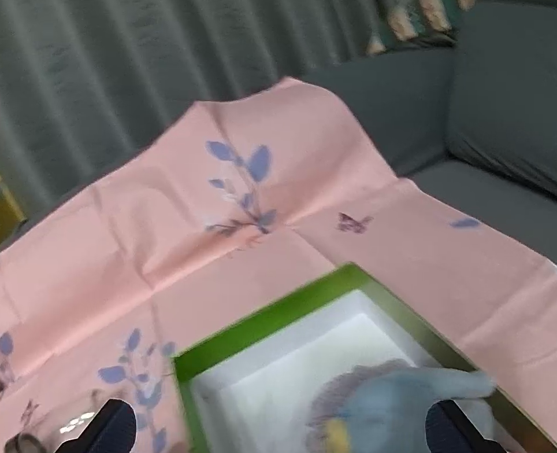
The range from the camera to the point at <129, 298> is 571 mm.
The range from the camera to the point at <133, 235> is 564 mm.
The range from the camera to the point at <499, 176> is 557 mm.
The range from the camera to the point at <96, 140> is 891 mm.
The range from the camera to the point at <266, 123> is 596 mm.
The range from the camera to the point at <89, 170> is 917 mm.
